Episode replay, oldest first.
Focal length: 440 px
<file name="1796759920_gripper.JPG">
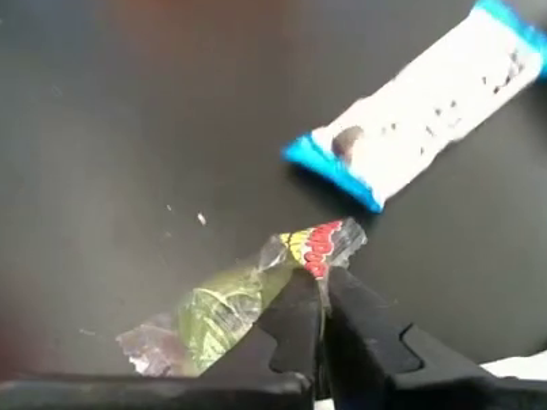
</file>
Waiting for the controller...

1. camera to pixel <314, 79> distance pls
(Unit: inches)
5.9
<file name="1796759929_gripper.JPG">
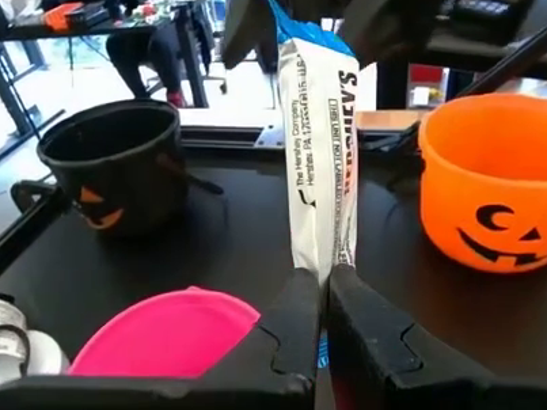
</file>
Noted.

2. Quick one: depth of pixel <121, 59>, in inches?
107.1
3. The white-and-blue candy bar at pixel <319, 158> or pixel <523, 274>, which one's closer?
white-and-blue candy bar at pixel <319, 158>
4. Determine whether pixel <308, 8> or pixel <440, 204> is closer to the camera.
pixel <308, 8>
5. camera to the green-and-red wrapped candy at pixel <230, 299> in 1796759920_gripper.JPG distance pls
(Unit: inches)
4.7
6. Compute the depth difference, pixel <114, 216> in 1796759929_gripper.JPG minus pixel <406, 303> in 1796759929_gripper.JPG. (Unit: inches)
3.4
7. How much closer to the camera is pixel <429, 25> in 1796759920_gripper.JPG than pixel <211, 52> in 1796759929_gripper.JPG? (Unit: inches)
98.5
